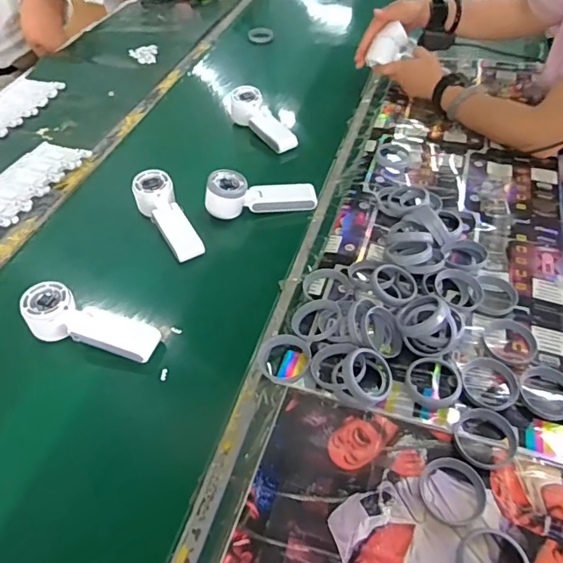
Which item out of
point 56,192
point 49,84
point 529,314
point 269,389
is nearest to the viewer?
point 269,389

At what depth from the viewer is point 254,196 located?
75.3 cm

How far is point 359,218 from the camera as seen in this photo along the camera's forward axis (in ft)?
2.357

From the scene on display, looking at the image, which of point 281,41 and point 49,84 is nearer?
point 49,84

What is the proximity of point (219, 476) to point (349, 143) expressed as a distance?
59.2 cm

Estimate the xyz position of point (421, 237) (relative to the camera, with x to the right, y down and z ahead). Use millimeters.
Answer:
(180, -56, 636)

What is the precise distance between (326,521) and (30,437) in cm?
33.5

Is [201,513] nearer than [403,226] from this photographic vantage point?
Yes

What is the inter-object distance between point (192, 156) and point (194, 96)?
0.213 meters

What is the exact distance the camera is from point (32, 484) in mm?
522

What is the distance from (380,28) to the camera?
936 millimetres

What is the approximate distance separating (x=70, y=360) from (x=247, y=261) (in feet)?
0.884

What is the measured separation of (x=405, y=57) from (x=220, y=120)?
36.8 cm

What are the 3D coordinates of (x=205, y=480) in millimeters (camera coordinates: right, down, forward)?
(-74, 194, 482)

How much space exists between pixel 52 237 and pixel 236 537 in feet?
1.703

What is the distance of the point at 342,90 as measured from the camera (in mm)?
1688

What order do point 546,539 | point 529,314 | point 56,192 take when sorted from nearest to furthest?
1. point 546,539
2. point 529,314
3. point 56,192

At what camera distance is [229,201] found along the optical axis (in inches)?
29.29

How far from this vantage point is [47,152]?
34.01 inches

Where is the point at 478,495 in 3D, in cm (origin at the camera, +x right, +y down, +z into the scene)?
(18.1, 19.7, 45.5)

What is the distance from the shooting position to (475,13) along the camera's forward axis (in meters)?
1.005

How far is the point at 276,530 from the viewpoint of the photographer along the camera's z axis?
44.6 centimetres

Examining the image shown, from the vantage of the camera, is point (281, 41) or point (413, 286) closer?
point (413, 286)
